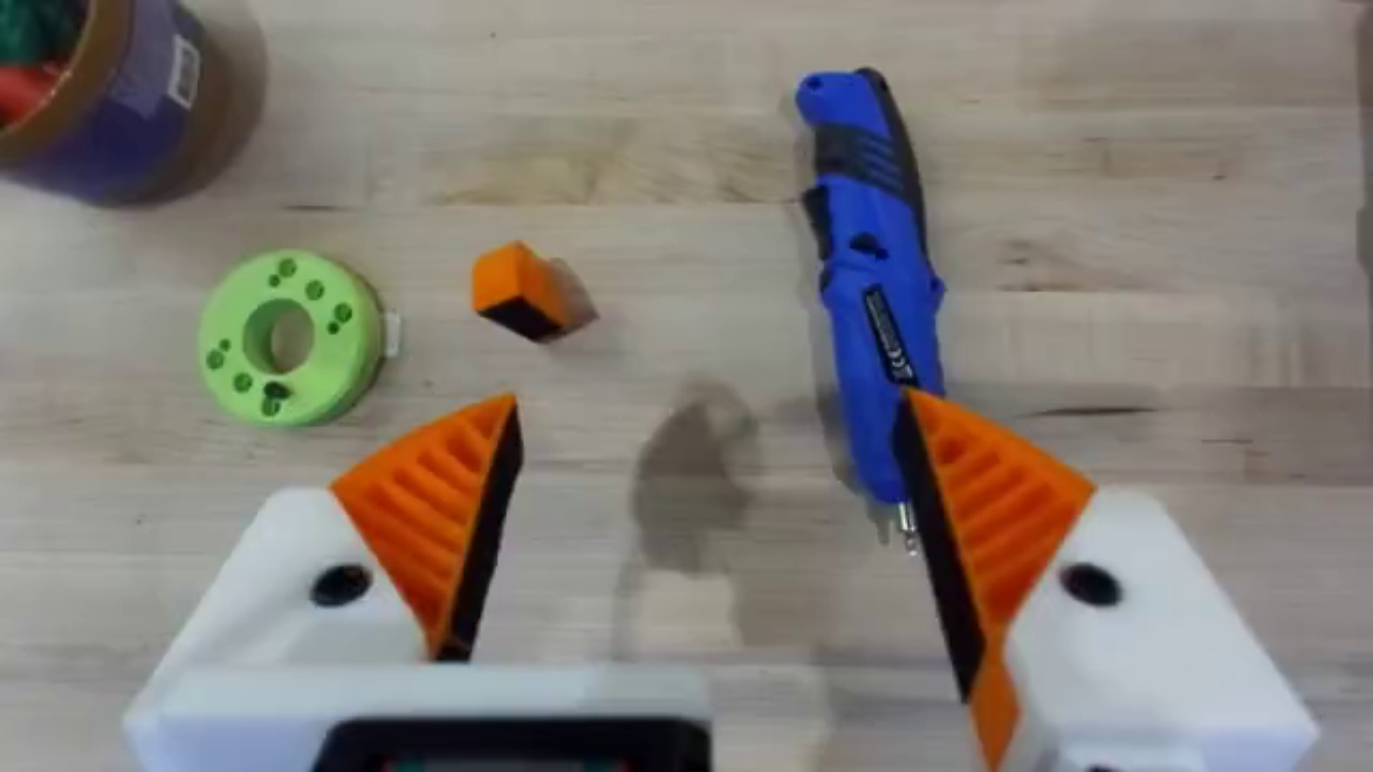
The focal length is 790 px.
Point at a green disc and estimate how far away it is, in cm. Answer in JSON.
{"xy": [288, 339], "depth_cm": 40.5}
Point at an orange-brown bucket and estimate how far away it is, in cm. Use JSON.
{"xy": [108, 86], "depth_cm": 34.2}
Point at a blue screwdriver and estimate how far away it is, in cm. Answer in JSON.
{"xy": [872, 301], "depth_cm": 34.7}
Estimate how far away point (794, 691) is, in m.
0.373
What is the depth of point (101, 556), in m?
0.403
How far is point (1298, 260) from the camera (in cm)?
37.9
